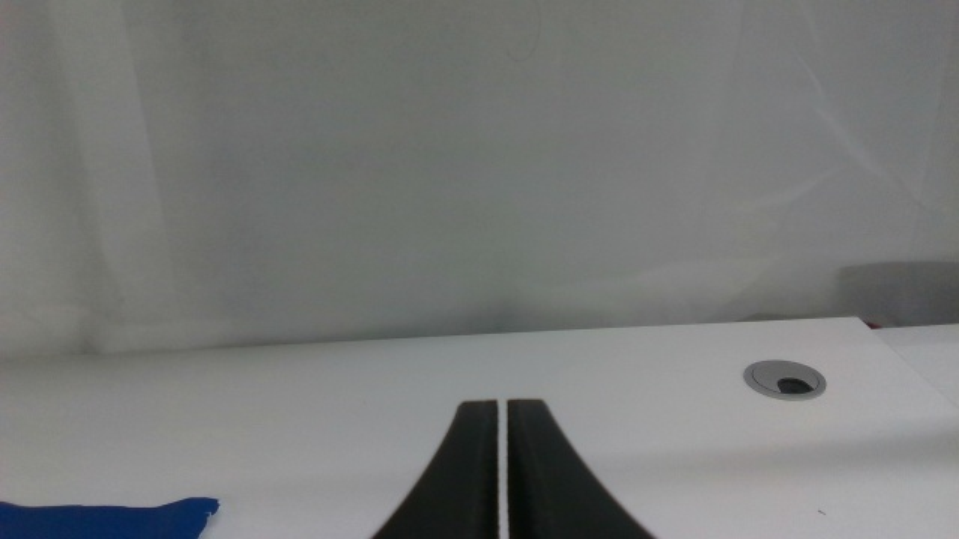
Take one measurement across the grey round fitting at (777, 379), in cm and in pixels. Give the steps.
True size ≈ 5.7 cm
Opposite edges: (745, 379), (824, 379)
Apparent size = 824 - 745 = 79 px
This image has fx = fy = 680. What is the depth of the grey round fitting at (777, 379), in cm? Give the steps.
Distance from the camera = focal length · true size / apparent size = 680 · 5.7 / 79 = 49.1 cm
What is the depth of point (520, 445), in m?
0.10
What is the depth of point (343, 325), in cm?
60.6
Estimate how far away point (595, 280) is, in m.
0.61
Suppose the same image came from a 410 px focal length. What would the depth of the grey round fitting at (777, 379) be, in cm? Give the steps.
Distance from the camera = focal length · true size / apparent size = 410 · 5.7 / 79 = 29.6 cm
